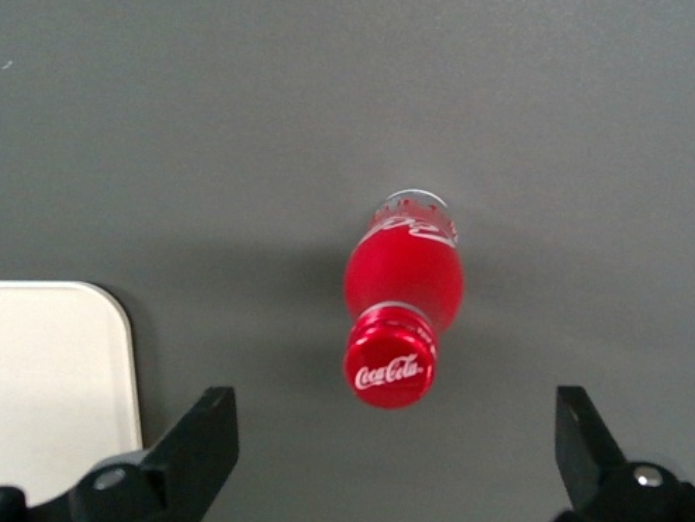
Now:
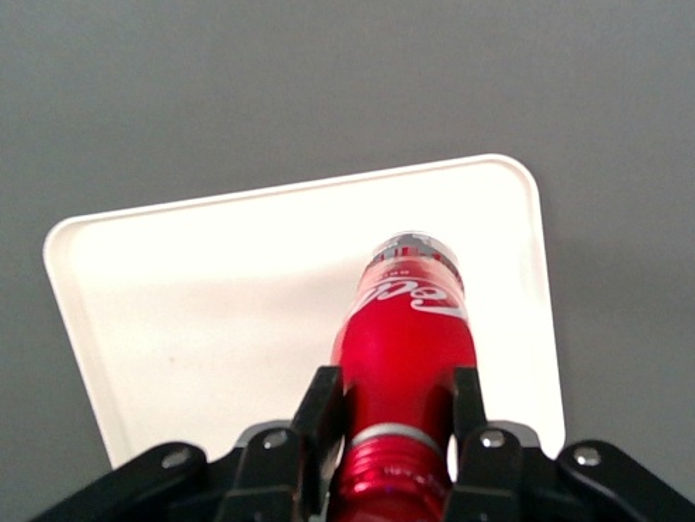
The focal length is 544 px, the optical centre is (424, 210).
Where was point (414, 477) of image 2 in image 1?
moved
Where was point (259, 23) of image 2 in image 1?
out of view
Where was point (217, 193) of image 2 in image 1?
out of view
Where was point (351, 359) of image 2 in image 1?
moved
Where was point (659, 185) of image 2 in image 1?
[271, 346]
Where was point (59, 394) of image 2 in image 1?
out of view
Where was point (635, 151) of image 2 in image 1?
[244, 305]
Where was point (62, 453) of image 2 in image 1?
out of view
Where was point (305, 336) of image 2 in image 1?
out of view
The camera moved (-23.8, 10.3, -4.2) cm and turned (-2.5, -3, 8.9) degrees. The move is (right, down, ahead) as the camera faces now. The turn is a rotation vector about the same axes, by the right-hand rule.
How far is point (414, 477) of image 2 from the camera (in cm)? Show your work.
Same point in image 1: it moved, so can't triangulate
Depth: about 11.0 cm
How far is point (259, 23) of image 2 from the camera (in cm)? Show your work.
Same point in image 1: out of view, so can't triangulate
Depth: about 37.2 cm
